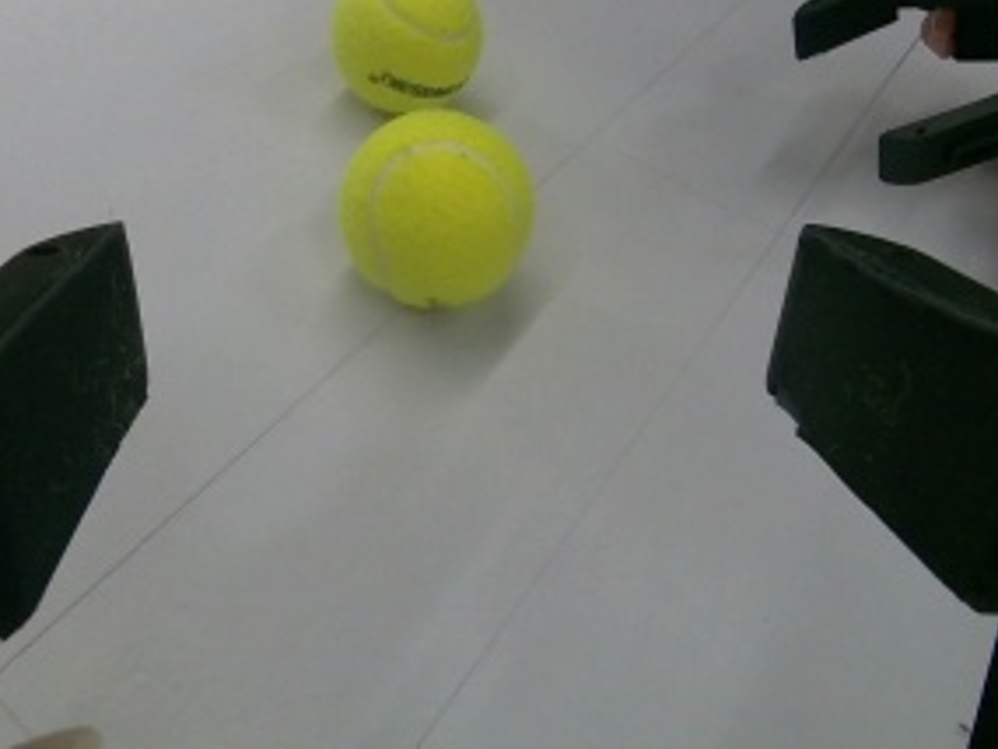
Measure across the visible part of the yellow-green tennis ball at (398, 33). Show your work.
Physical size ≈ 6.2 cm
Endpoints: (334, 33), (481, 33)
Apparent size = 481 − 334 = 147 px
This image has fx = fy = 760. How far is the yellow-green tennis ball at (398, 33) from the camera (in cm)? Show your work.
Depth = focal length × physical size / apparent size = 760 × 6.2 / 147 = 32.1 cm
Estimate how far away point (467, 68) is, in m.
0.323
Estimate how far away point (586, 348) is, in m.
0.267
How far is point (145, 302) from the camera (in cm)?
26.6
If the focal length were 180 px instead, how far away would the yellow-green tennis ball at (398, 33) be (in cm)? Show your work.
Depth = focal length × physical size / apparent size = 180 × 6.2 / 147 = 7.6 cm
